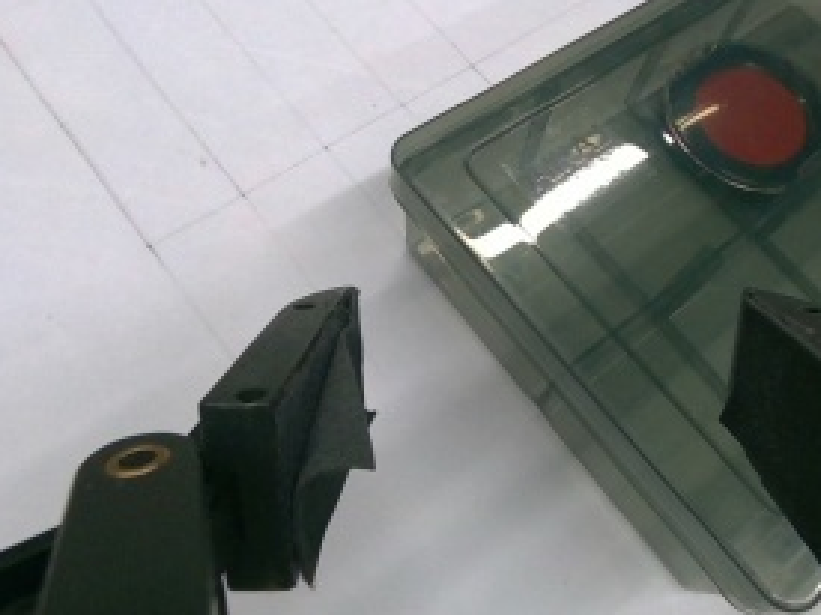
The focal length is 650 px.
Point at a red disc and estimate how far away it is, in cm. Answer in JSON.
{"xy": [750, 111], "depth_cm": 22.0}
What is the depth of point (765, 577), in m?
0.129
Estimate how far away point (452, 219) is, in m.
0.151
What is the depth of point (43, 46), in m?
0.208
